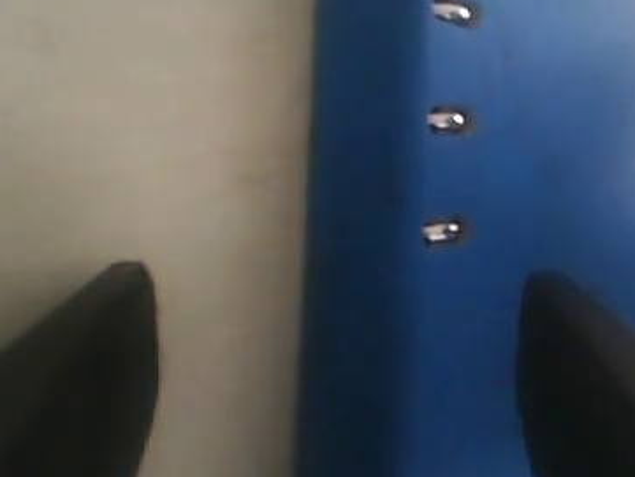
Query: What depth does the camera see the binder near (x=540, y=111) at? No need to be exact. Don't use digits.
Result: one hundred fifty-nine millimetres
Query: What depth does the camera see the spot at pixel (x=613, y=409) at? No need to be exact. Don't use digits.
Result: ninety-two millimetres
Query: What depth does the camera see the spot at pixel (x=447, y=273) at? No need to be exact. Don't use digits.
Result: one hundred forty-five millimetres
